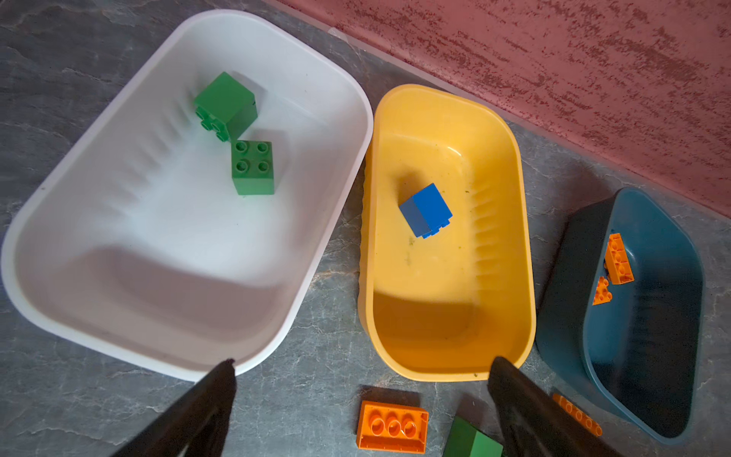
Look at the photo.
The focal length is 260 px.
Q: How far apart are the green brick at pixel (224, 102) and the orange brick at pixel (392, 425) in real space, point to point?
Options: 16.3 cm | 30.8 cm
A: 30.8 cm
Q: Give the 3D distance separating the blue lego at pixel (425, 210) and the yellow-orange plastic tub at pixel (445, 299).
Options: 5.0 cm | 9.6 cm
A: 9.6 cm
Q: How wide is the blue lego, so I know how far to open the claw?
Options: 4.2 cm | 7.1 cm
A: 4.2 cm
